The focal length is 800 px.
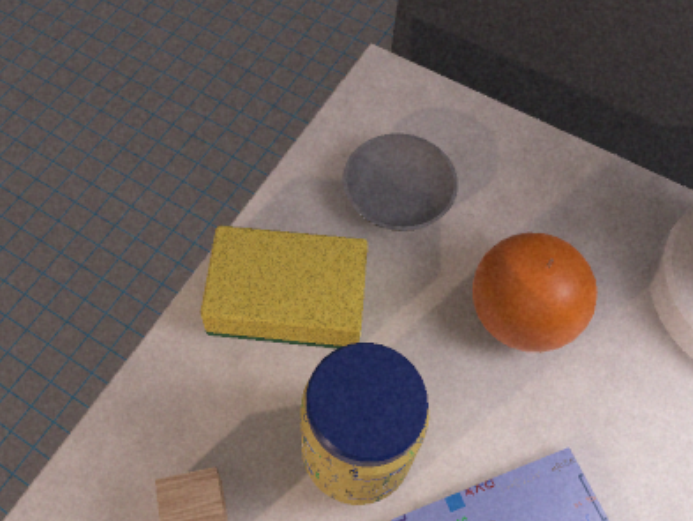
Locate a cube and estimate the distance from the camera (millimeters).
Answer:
(193, 511), 485 millimeters

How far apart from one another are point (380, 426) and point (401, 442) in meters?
0.014

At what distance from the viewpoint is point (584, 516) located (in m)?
0.523

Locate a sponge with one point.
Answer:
(284,286)

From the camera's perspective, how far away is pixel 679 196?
64.7 cm

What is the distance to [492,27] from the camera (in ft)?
2.365

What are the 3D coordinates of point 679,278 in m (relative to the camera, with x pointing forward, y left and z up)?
(0.575, -0.230, -0.012)

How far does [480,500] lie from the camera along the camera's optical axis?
52.4cm

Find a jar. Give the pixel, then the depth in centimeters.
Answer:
(362, 422), 44.0 centimeters

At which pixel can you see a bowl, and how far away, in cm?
(401,182), 63.7 cm

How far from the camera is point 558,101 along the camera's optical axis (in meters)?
0.754

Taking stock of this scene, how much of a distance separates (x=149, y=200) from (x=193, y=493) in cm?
123.3

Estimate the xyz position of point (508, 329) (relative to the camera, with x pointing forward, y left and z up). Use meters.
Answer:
(0.537, -0.106, -0.045)

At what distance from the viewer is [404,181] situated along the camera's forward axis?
63.8cm

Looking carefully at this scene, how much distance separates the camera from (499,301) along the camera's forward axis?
0.533m

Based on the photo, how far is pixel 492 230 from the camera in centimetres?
62.6
